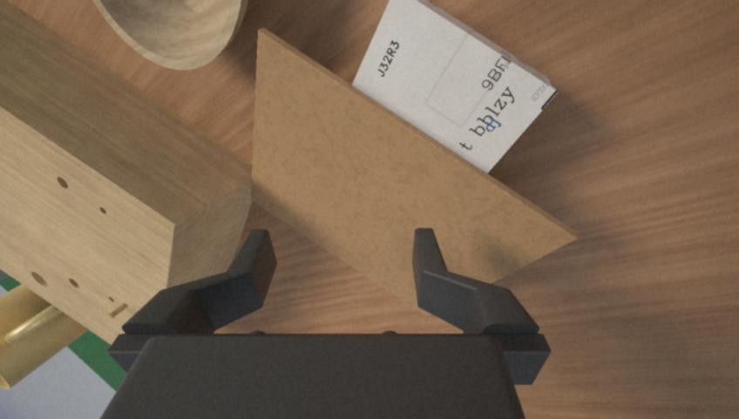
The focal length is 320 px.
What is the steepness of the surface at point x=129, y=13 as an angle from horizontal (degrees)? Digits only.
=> 63
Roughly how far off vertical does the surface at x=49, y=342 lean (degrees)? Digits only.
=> 0
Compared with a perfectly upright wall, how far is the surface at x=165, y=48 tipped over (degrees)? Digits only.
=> 24
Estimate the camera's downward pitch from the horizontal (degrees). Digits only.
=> 54
